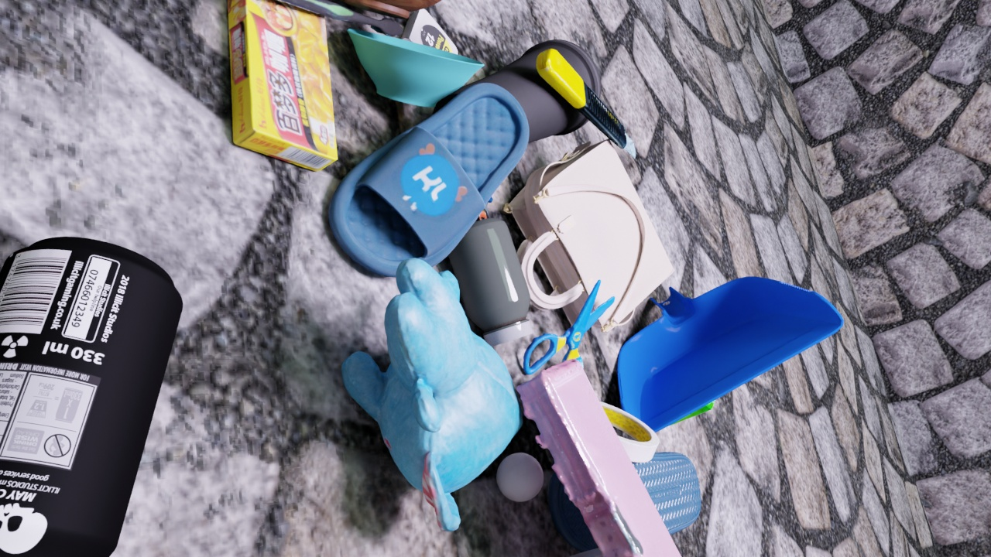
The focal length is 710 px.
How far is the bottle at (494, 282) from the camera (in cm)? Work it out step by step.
Opposite edges: (476, 221), (515, 339)
Actual span across the view ≈ 11.2 cm
Span in pixels = √((515 - 476)² + (339 - 221)²) = 124 px
Distance from the camera = focal length · actual span / span in pixels = 710 · 11.2 / 124 = 64.1 cm
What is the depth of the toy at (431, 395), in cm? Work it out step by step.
Opposite edges: (409, 259), (454, 530)
Actual span across the view ≈ 19.2 cm
Span in pixels = √((454 - 409)² + (530 - 259)²) = 275 px
Distance from the camera = focal length · actual span / span in pixels = 710 · 19.2 / 275 = 49.6 cm
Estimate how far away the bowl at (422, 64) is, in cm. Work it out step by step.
Opposite edges: (347, 30), (481, 69)
Actual span across the view ≈ 12.3 cm
Span in pixels = √((481 - 347)² + (69 - 30)²) = 140 px
Distance from the camera = focal length · actual span / span in pixels = 710 · 12.3 / 140 = 62.4 cm
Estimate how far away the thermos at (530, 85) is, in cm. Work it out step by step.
Opposite edges: (476, 83), (600, 89)
Actual span across the view ≈ 12.9 cm
Span in pixels = √((600 - 476)² + (89 - 83)²) = 124 px
Distance from the camera = focal length · actual span / span in pixels = 710 · 12.9 / 124 = 73.9 cm
